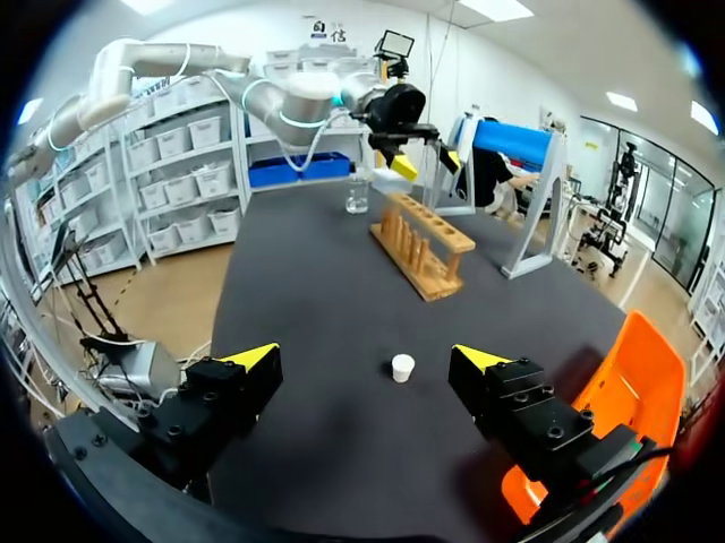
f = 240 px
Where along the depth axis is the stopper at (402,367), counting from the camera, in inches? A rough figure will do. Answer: 8 in
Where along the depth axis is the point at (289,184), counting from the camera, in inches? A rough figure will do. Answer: 71 in
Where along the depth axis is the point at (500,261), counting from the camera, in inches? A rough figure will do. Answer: 17 in
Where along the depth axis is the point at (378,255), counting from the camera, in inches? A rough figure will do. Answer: 17 in
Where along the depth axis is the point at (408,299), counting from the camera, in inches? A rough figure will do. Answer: 13 in
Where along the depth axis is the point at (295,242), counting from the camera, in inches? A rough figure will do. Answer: 19 in
